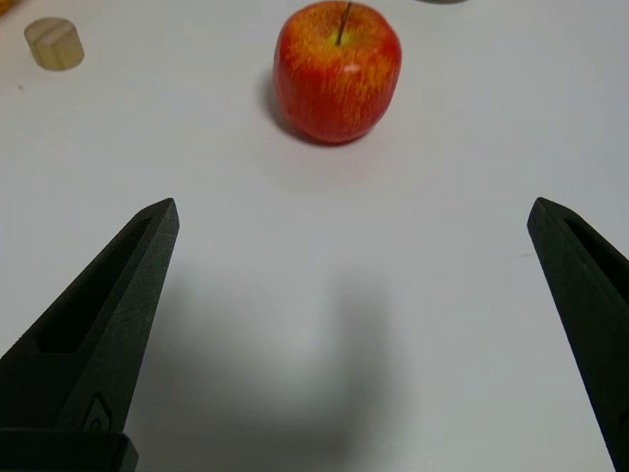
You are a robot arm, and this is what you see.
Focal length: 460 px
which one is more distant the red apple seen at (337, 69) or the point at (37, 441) The red apple seen at (337, 69)
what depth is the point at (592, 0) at 48 centimeters
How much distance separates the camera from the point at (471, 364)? 24 centimeters
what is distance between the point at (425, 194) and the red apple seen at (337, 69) 10 centimeters
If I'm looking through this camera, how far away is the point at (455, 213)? 29 centimeters
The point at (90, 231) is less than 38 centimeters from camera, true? Yes
